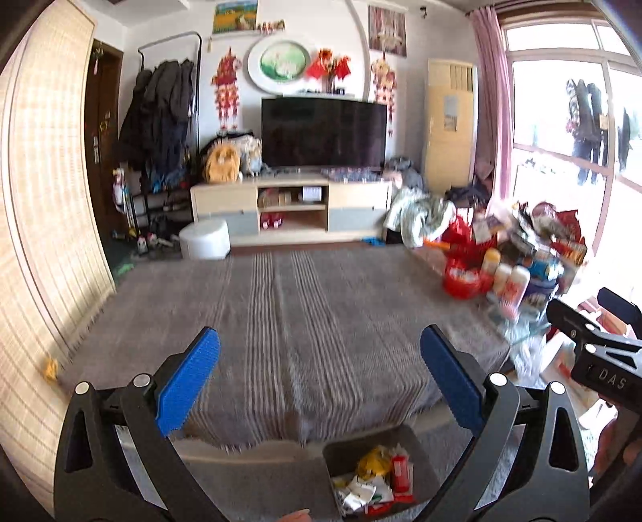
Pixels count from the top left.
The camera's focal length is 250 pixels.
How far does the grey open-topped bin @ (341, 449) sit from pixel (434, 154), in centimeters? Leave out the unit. 220.2
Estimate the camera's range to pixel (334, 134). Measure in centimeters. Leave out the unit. 191.8
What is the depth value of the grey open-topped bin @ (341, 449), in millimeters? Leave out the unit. 382
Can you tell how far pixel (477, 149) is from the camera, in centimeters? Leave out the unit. 178.2
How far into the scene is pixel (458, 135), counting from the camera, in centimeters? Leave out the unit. 169.5
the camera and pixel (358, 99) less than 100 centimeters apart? no
